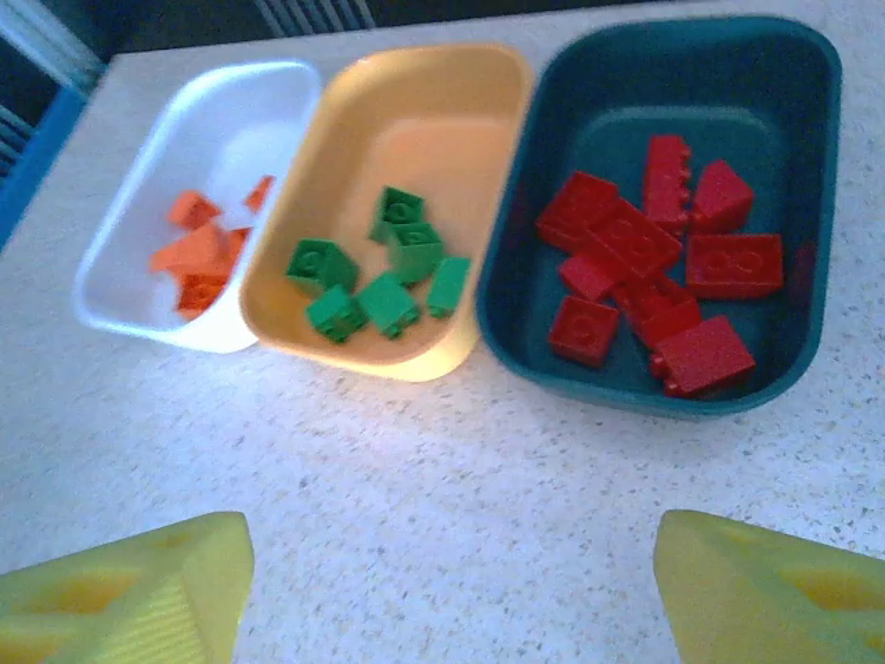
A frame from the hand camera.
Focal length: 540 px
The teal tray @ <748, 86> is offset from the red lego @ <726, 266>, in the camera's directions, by 3.5 cm to the right, 11.9 cm up and 3.8 cm forward.
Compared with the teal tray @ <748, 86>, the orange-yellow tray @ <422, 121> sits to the left in the photo.
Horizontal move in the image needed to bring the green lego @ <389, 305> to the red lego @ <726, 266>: right.
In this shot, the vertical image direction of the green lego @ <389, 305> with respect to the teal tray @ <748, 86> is down.
